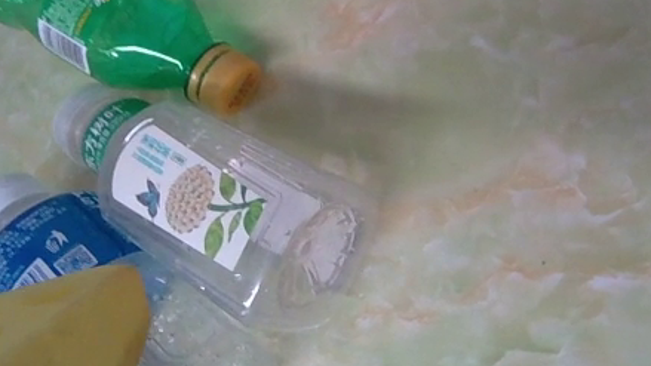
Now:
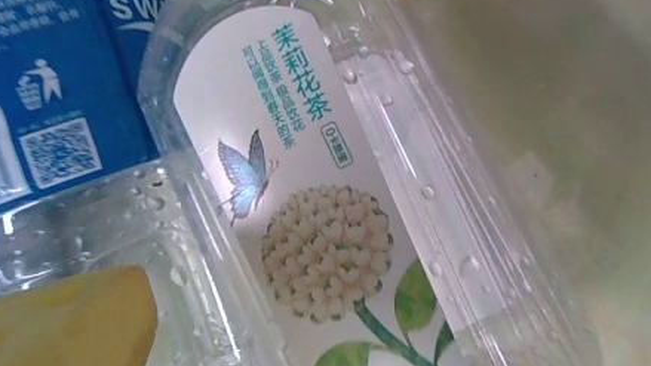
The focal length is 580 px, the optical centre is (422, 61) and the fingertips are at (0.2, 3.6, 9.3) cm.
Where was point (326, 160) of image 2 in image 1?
[177, 167]
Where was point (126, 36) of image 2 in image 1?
[93, 210]
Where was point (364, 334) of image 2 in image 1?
[215, 214]
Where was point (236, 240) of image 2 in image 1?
[158, 225]
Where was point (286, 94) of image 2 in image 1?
[153, 156]
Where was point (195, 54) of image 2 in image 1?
[115, 172]
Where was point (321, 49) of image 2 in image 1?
[161, 133]
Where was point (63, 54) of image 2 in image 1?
[63, 225]
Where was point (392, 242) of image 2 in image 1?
[211, 174]
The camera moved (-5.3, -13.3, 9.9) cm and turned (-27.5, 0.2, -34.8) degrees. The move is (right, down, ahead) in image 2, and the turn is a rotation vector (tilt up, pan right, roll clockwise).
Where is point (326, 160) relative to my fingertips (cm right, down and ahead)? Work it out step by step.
In image 1: (177, 167)
Lens distortion: small
Corrected for the turn = (177, 167) rotated by (27.5, -0.2, 34.8) degrees = (222, -280)
Disparity in y = -280 - 160 = -440 px
Pixels from centre = -280 - 61 = -341 px
Depth = (focal length * move down - pixels from centre * move ahead) / disparity = (580 * (-13.3) - (-341) * 9.9) / (-440) = (-7714 - (-3375.9)) / (-440) = -4338.1 / (-440) = 9.9 cm
Right of the camera = (x - centre x) * depth / focal length = (326 - 422) * 9.9 / 580 = -1.6 cm
Down from the camera = (y - centre y) * depth / focal length = (160 - 61) * 9.9 / 580 = 1.7 cm
Offset = (right, down, depth) - fingertips = (-1.6, 1.7, 9.9) - (0.2, 3.6, 9.3) = (-1.8, -1.9, 0.6) cm
Between the fingers? maybe
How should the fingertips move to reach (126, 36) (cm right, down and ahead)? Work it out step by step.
In image 1: (93, 210)
Lens distortion: small
Corrected for the turn = (93, 210) rotated by (27.5, -0.2, 34.8) degrees = (124, -293)
Disparity in y = -293 - 36 = -329 px
Pixels from centre = -293 - 61 = -354 px
Depth = (focal length * move down - pixels from centre * move ahead) / disparity = (580 * (-13.3) - (-354) * 9.9) / (-329) = (-7714 - (-3504.6)) / (-329) = -4209.4 / (-329) = 12.8 cm
Right of the camera = (x - centre x) * depth / focal length = (126 - 422) * 12.8 / 580 = -6.5 cm
Down from the camera = (y - centre y) * depth / focal length = (36 - 61) * 12.8 / 580 = -0.6 cm
Offset = (right, down, depth) - fingertips = (-6.5, -0.6, 12.8) - (0.2, 3.6, 9.3) = (-6.7, -4.2, 3.5) cm
Between the fingers? no
